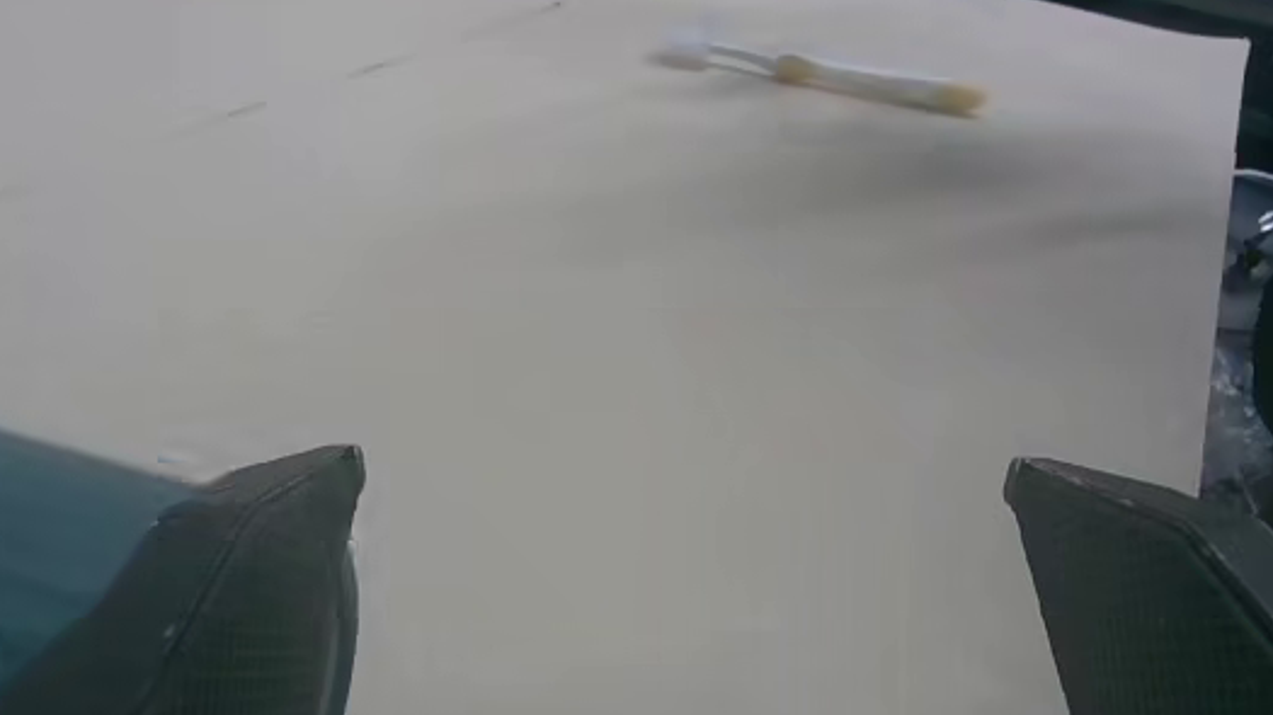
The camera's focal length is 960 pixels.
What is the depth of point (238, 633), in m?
0.068
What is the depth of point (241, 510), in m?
0.074
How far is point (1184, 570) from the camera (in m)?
0.070
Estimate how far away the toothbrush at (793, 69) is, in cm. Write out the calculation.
Real span ≈ 17.5 cm
Opposite edges: (664, 47), (982, 102)
Apparent span = √((982 − 664)² + (102 − 47)²) = 323 px
Distance = focal length × real span ÷ apparent span = 960 × 17.5 ÷ 323 = 52.0 cm
